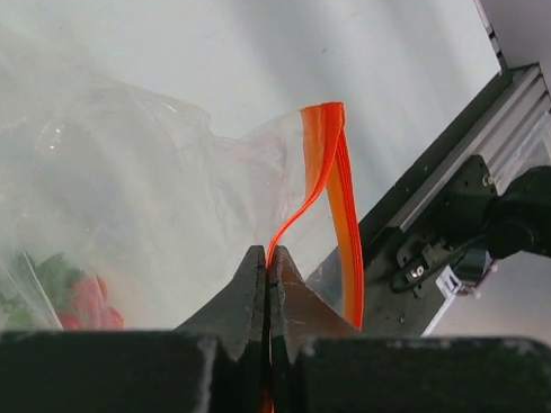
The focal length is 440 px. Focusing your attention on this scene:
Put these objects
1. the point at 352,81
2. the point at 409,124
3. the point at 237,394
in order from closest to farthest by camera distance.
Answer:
the point at 237,394, the point at 352,81, the point at 409,124

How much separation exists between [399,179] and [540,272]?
0.322 metres

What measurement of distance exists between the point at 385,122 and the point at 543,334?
0.439 meters

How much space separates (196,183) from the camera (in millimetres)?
353

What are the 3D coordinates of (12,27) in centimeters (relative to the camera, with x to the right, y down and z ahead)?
(-17.4, -11.9, 28.6)

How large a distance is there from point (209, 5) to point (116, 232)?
20.2 cm

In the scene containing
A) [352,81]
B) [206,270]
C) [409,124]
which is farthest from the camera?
[409,124]

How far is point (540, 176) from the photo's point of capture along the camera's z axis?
0.422m

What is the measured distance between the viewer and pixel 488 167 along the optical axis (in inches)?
22.70

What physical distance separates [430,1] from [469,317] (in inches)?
15.42

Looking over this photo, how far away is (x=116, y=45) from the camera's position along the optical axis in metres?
0.323

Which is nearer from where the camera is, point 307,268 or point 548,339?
point 307,268

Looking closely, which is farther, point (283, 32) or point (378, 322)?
point (378, 322)

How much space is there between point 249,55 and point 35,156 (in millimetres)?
195

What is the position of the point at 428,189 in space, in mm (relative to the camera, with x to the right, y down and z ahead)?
(178, -21, 515)

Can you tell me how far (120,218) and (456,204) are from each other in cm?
35.9

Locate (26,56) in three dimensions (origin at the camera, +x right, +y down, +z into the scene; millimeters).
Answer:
(-167, -101, 290)

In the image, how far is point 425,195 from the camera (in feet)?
1.675

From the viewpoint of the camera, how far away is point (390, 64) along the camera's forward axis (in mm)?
485

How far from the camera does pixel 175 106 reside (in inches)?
13.64

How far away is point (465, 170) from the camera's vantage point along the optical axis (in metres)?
0.538

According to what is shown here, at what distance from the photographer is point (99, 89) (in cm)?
31.5

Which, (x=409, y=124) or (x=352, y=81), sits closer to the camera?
(x=352, y=81)
